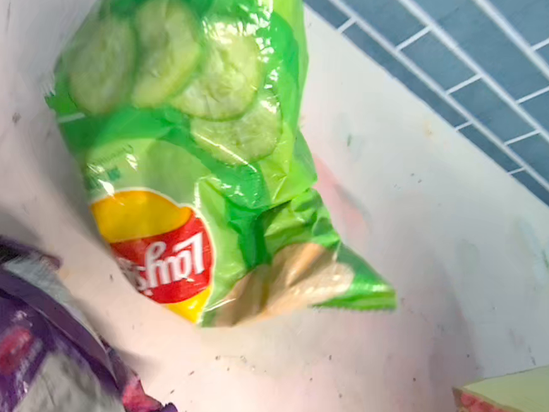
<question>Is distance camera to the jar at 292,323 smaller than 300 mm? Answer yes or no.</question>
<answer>Not found</answer>
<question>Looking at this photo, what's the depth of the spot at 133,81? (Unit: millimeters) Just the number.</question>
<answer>156</answer>
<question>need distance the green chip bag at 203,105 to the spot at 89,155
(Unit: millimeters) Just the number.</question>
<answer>49</answer>
